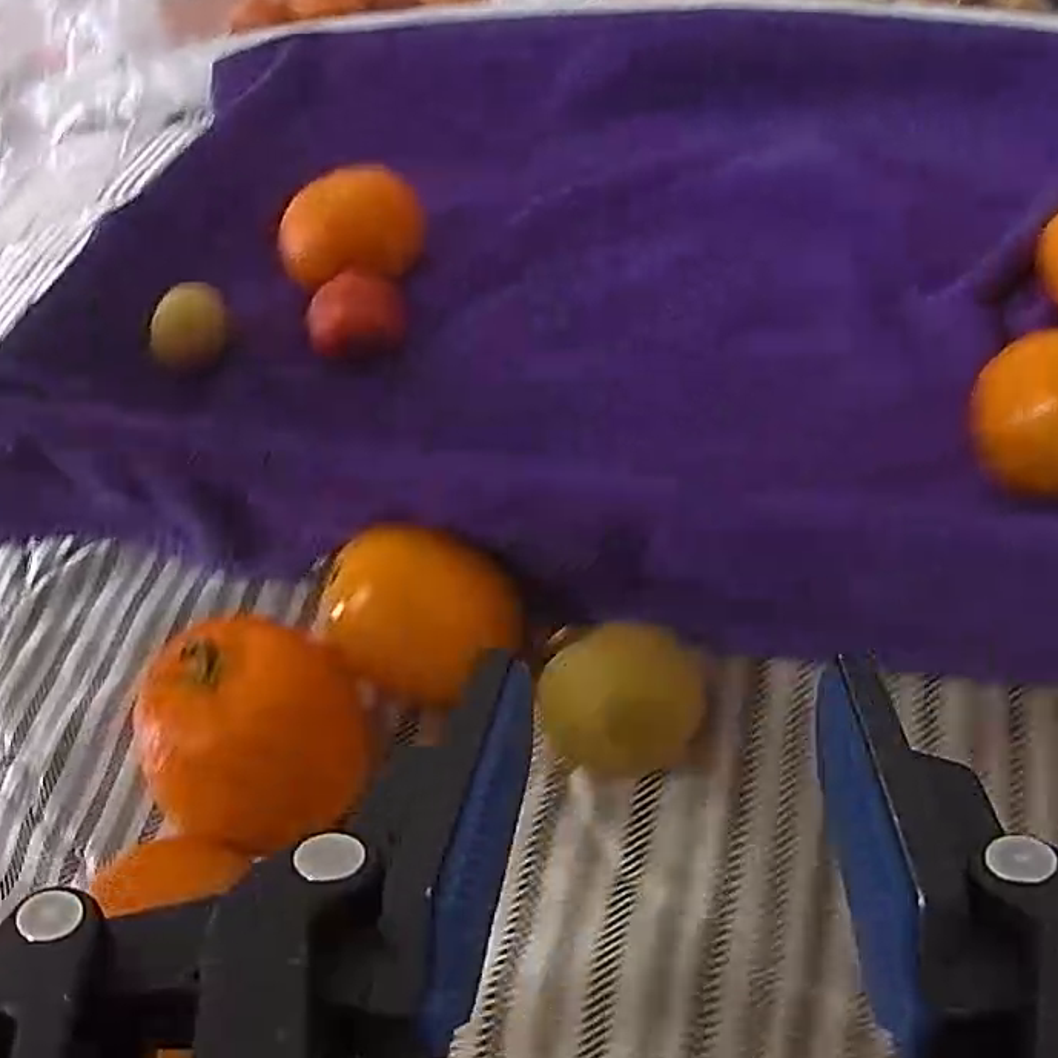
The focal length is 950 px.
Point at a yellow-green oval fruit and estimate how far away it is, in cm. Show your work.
Pixel: (624, 694)
Edges: (621, 622), (621, 774)
Size in the image = 774 - 622 = 152 px
Real size: about 2.5 cm
Depth = focal length * real size / size in the image = 950 * 2.5 / 152 = 15.6 cm
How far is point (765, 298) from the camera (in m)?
0.231
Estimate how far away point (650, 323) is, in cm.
23.0
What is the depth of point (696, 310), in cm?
23.1
